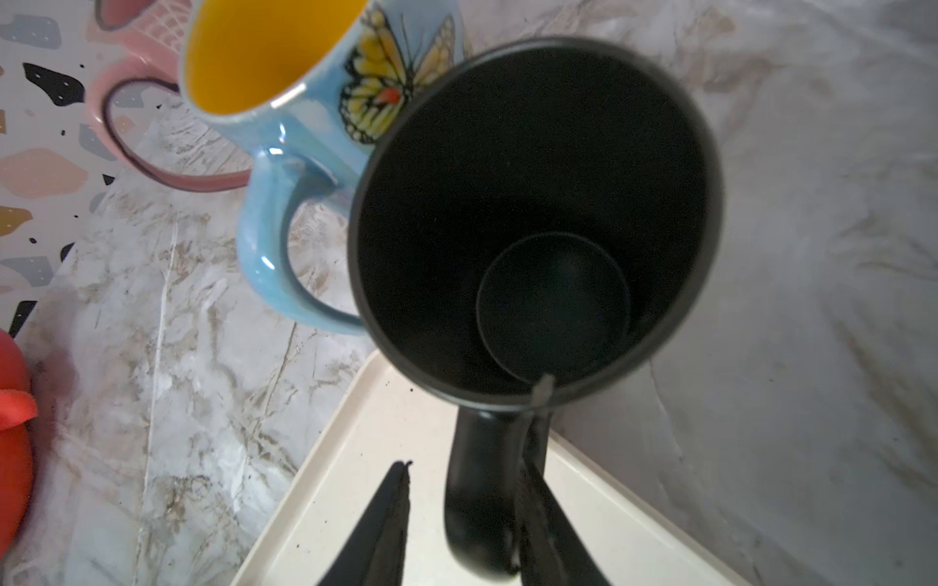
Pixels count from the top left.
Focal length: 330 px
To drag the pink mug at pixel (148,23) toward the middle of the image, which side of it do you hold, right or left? Right
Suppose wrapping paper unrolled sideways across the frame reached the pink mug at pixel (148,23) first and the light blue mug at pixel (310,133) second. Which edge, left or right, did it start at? Left
